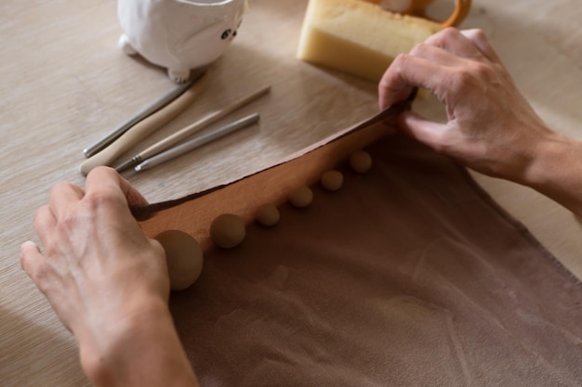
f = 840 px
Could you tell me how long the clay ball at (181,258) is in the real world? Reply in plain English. It measures roughly 0.04 meters.
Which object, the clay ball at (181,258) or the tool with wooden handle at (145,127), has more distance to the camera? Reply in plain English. The tool with wooden handle is farther.
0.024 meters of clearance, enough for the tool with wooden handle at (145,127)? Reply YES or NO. YES
